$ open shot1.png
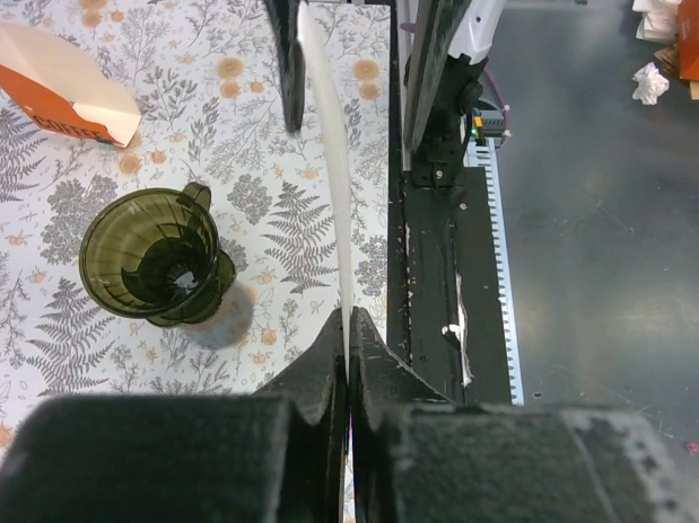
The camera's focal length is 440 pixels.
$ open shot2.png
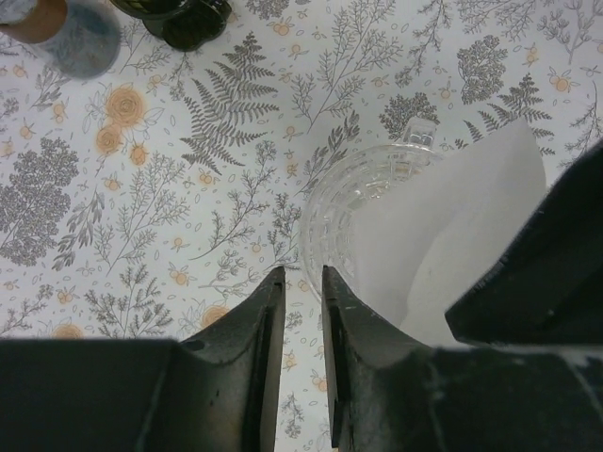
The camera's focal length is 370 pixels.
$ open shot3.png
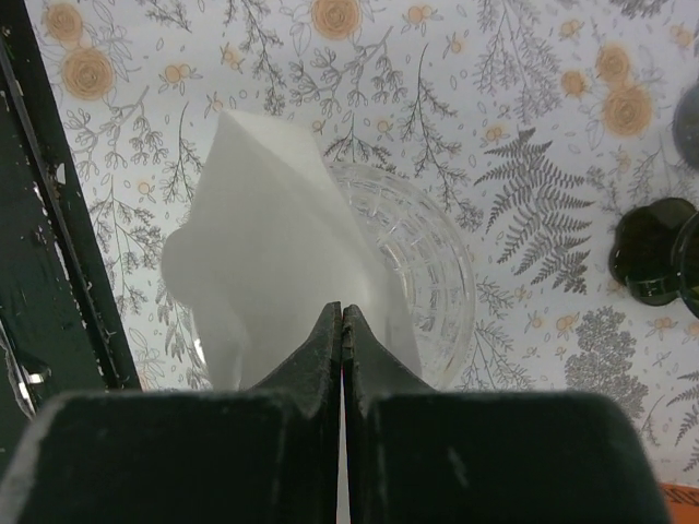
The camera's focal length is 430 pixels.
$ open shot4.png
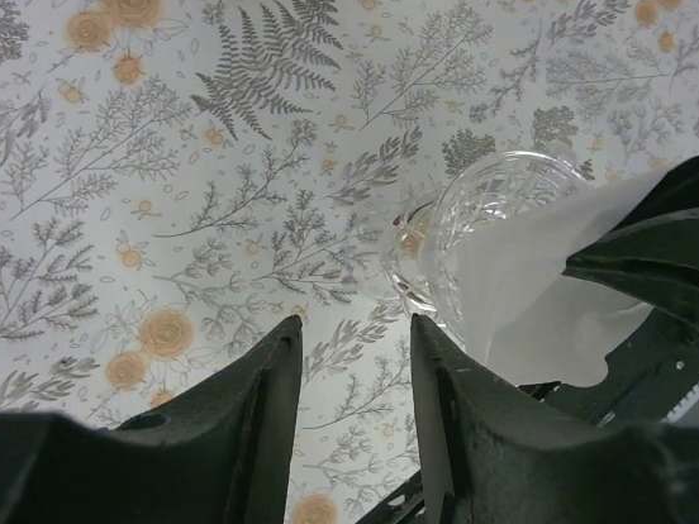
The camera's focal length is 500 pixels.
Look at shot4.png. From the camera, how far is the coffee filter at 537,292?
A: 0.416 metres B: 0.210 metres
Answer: B
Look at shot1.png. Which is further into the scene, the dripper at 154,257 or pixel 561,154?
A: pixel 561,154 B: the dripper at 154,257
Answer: A
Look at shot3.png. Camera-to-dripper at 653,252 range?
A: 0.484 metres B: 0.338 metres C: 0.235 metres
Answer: B
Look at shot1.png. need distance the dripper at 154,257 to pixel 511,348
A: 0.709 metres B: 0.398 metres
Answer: B
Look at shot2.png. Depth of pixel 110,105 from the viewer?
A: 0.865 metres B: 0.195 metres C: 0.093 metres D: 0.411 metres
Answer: D
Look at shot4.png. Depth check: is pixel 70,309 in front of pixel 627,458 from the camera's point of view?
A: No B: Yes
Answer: A
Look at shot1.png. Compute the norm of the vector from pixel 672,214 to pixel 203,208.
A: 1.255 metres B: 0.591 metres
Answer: B
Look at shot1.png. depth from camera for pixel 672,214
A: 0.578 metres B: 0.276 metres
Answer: A
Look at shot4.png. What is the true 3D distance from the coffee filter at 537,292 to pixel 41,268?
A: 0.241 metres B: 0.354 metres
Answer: B
